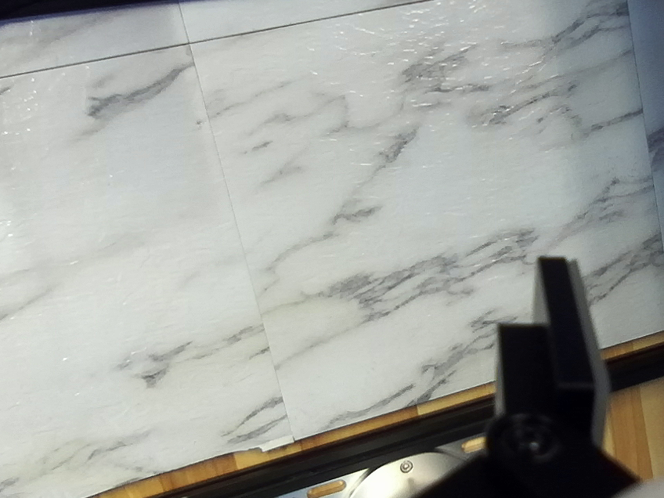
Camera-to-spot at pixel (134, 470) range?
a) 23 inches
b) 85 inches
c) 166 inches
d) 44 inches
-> a)
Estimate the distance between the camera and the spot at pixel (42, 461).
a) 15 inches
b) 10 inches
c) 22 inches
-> c)
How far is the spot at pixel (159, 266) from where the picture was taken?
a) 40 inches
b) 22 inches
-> b)
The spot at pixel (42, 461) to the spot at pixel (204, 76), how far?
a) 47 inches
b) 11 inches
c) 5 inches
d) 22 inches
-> b)
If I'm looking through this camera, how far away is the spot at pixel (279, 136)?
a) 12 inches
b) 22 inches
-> b)
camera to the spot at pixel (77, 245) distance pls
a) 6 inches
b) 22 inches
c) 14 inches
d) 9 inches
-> b)
